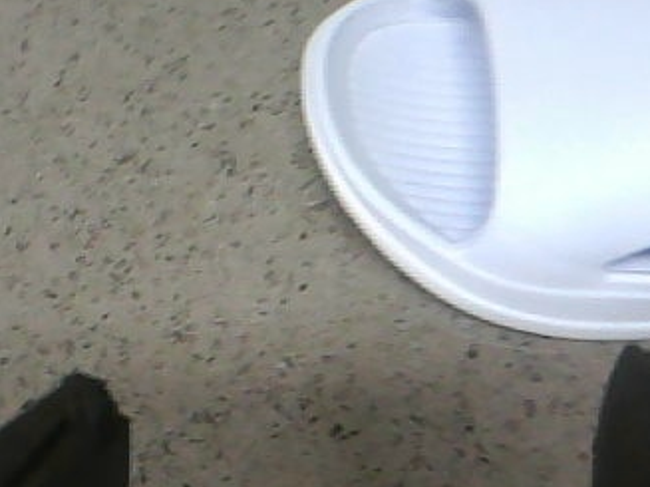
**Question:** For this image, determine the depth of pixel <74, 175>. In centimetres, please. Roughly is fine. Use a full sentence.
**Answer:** Pixel <74, 175> is at a depth of 28 centimetres.

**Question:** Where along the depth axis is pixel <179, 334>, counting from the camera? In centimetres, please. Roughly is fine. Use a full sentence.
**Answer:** Relative to the camera, pixel <179, 334> sits at a depth of 26 centimetres.

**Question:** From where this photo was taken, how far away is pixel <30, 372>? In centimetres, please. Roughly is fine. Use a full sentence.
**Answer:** From the viewpoint of this photo, pixel <30, 372> is 25 centimetres away.

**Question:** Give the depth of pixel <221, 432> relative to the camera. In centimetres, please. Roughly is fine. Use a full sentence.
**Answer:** Pixel <221, 432> sits 25 centimetres from the camera.

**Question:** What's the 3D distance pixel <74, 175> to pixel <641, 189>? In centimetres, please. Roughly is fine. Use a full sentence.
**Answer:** The Euclidean distance from pixel <74, 175> to pixel <641, 189> measures 15 centimetres.

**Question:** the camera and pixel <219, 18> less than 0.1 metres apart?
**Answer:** no

